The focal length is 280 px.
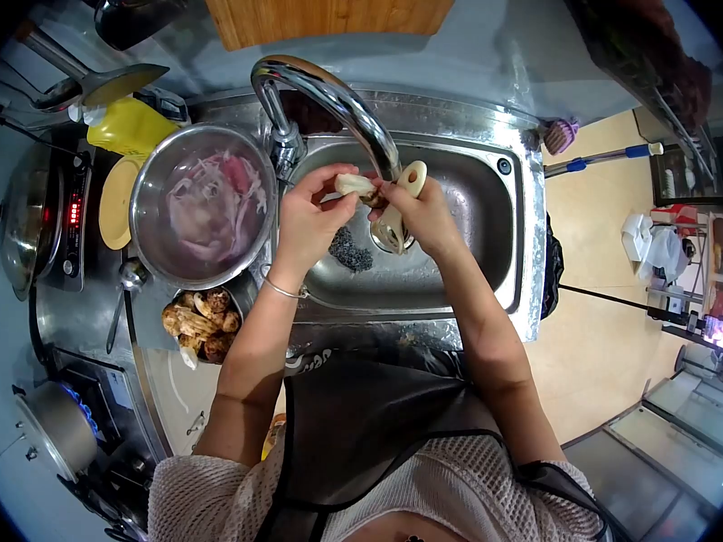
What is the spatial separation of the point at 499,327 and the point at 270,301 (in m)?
0.260

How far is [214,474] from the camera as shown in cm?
15.5

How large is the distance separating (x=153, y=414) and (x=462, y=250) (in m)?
0.762

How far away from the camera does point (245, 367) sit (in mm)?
283

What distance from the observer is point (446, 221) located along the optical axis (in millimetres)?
294

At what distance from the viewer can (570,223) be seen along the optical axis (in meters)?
1.346

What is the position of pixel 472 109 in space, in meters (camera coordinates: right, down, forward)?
(0.229, -0.336, 0.471)

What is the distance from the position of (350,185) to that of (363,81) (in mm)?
297

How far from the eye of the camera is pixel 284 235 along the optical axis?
0.277 metres

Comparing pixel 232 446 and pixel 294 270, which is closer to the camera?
pixel 232 446

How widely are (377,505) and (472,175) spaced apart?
647 mm

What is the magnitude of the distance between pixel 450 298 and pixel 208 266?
0.380 metres

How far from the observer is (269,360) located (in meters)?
0.294

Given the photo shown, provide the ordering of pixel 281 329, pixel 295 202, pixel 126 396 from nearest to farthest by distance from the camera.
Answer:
1. pixel 295 202
2. pixel 281 329
3. pixel 126 396

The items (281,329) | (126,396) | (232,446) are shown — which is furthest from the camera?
(126,396)

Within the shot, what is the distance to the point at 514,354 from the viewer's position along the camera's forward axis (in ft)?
0.925

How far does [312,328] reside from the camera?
494 millimetres

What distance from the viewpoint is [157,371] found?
0.549 metres

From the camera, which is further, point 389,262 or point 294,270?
point 389,262

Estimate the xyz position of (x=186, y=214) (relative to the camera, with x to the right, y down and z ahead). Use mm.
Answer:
(-306, -101, 409)

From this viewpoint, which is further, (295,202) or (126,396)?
(126,396)

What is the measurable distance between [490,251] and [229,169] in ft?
1.982

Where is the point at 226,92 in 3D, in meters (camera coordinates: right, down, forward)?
(-0.253, -0.336, 0.397)
